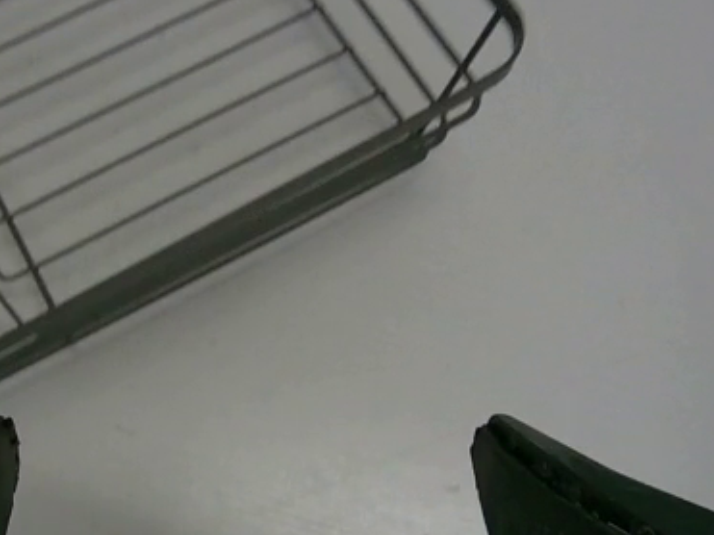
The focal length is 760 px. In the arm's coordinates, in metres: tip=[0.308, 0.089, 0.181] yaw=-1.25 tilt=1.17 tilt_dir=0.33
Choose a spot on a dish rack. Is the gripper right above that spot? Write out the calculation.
Dish rack: at (24, 85)
Going straight down, the gripper lands at: (261, 510)
Gap right in the picture ≈ -0.123 m
Gap up in the picture ≈ 0.219 m
Picture right, in the arm's axes = (cos(yaw), sin(yaw)) = (cos(-1.25), sin(-1.25)) = (0.315, -0.949)
Picture up, in the arm's axes = (-sin(yaw), cos(yaw)) = (0.949, 0.315)
Move = gap right · picture right + gap up · picture up = -0.123 · (0.315, -0.949) + 0.219 · (0.949, 0.315) = (0.169, 0.186) m
New position = tip + move = (0.308, 0.089) + (0.169, 0.186) = (0.477, 0.275) m
Length of the move = √(0.169² + 0.186²) = 0.251 m
Lined up (within 0.02 m)? 0.251 ≥ 0.02, so no
